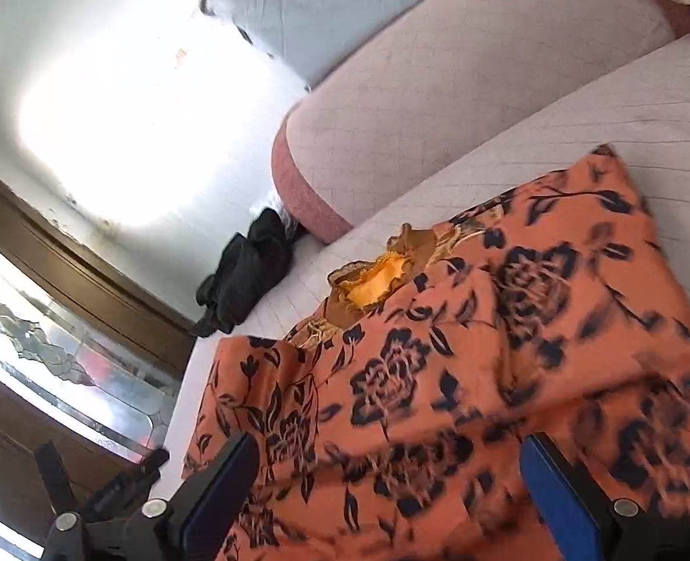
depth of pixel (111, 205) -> 109.7 centimetres
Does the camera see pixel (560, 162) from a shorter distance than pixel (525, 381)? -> no
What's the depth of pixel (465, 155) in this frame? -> 42.7 centimetres
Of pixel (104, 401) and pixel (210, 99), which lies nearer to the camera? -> pixel (210, 99)
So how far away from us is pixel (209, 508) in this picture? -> 7.0 centimetres
